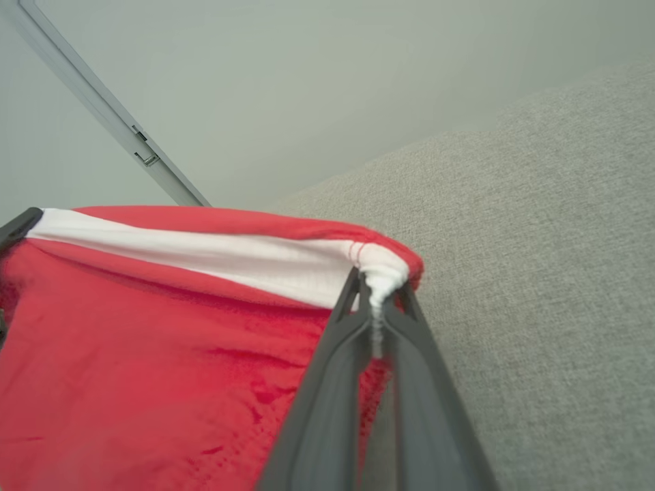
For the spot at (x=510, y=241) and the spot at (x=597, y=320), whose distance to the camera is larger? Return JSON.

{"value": "spot at (x=510, y=241)"}

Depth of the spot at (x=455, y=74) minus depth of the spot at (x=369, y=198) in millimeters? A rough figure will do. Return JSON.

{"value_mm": 232}

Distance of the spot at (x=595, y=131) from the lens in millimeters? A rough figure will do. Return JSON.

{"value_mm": 168}

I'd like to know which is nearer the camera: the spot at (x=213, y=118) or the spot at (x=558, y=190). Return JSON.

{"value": "spot at (x=558, y=190)"}

